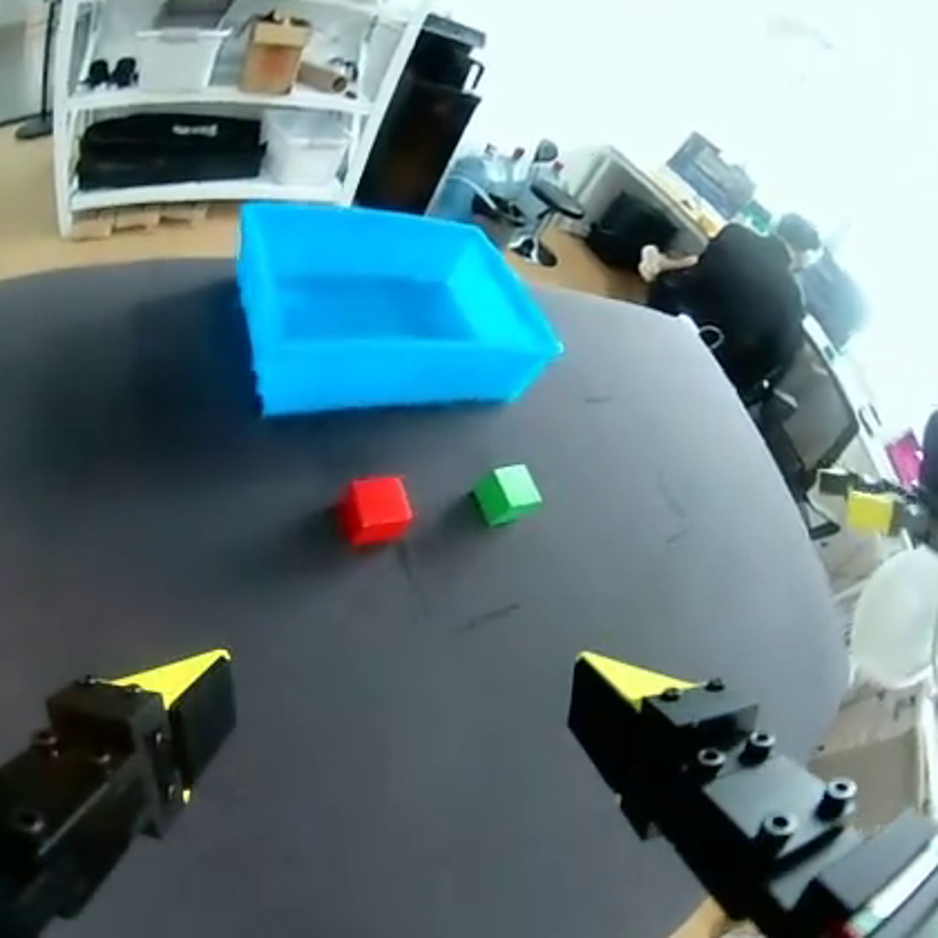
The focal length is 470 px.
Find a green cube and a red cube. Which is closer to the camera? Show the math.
Green cube: at (508, 494), depth ≈ 30.3 cm
Red cube: at (376, 508), depth ≈ 26.6 cm
Comparison: 26.6 < 30.3
Closer: red cube
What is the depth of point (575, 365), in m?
0.462
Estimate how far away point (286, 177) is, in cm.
144.0
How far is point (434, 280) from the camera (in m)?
0.435
